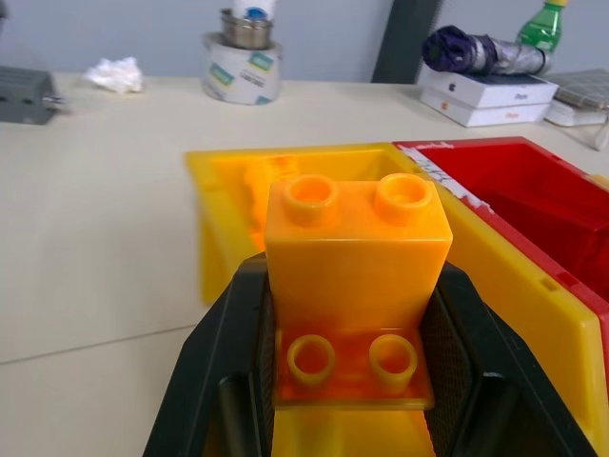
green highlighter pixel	not found
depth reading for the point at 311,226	2.8 inches
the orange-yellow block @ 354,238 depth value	2.7 inches
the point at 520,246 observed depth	6.3 inches
